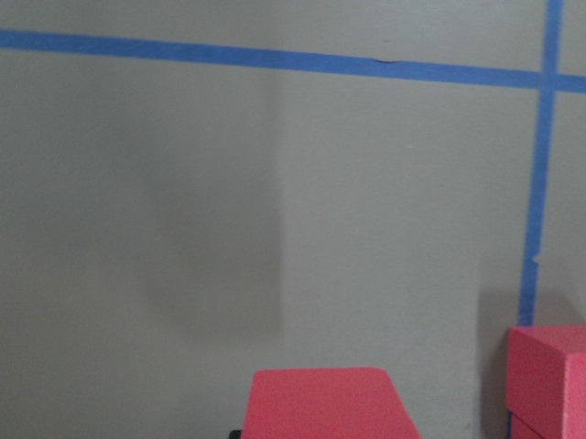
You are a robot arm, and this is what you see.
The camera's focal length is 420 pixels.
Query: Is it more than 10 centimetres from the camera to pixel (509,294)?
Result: yes
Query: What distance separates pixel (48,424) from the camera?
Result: 24.2 centimetres.
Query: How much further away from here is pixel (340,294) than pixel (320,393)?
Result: Depth difference is 10.0 centimetres.
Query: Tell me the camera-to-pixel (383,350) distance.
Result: I'd estimate 25.0 centimetres.
